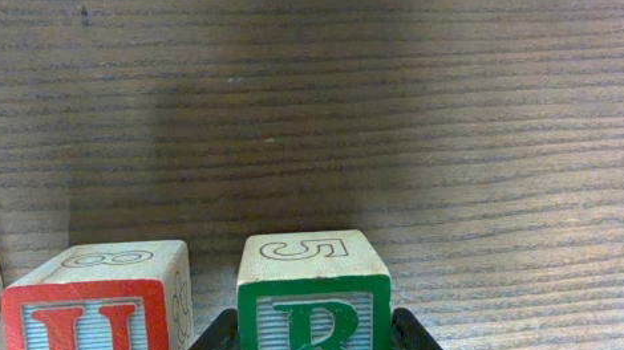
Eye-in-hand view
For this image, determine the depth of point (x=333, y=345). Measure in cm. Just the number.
8.0
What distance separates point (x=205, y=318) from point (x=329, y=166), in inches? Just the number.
2.1
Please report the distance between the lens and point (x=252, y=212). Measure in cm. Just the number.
11.3
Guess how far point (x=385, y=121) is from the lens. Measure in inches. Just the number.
4.5
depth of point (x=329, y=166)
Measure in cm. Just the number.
11.5
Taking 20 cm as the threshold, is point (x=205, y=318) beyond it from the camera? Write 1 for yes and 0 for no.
0
